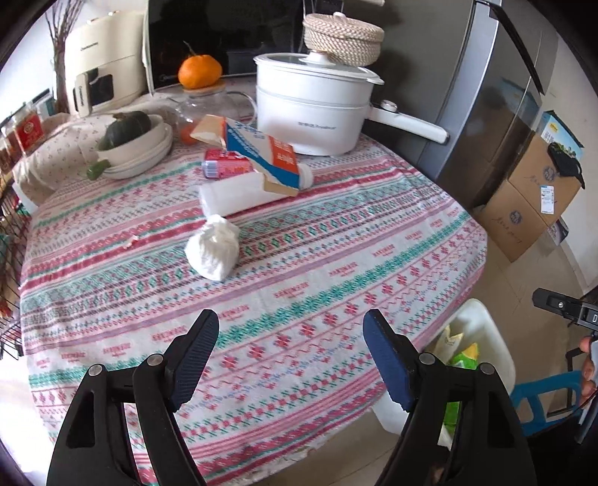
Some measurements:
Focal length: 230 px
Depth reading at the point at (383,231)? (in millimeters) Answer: ~313 millimeters
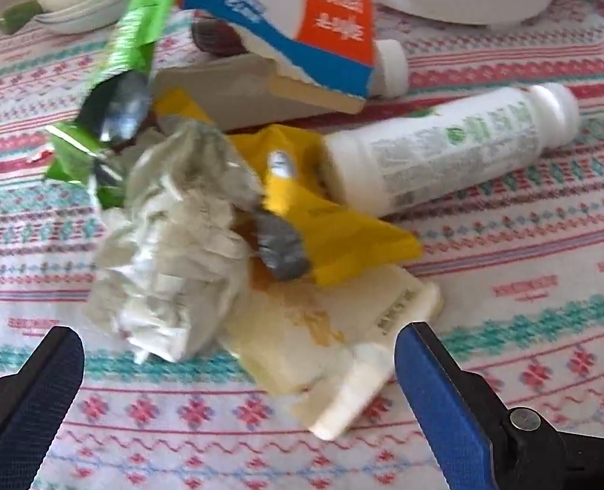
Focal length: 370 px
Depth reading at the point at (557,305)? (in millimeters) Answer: ~196 millimeters
